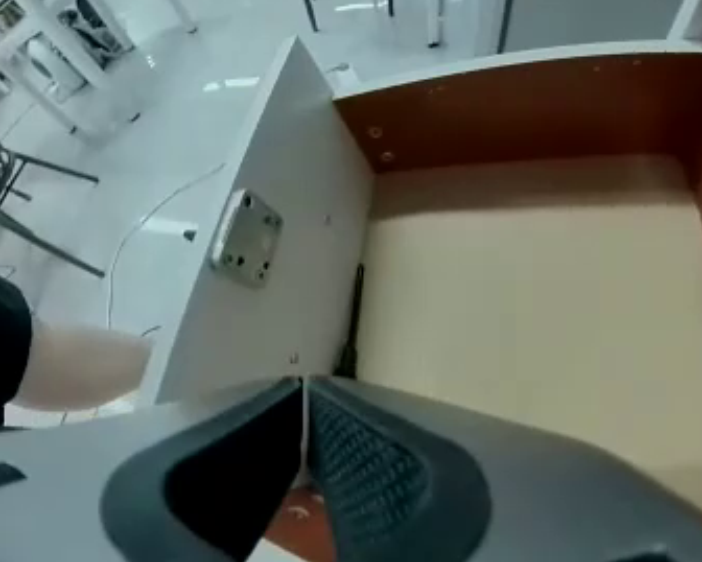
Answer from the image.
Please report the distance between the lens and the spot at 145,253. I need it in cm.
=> 85.3
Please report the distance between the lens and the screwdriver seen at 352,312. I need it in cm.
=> 25.8
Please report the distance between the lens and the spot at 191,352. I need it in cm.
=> 12.5
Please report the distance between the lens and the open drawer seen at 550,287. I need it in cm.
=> 21.6
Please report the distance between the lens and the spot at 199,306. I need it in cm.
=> 12.7
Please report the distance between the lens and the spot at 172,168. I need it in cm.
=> 94.5
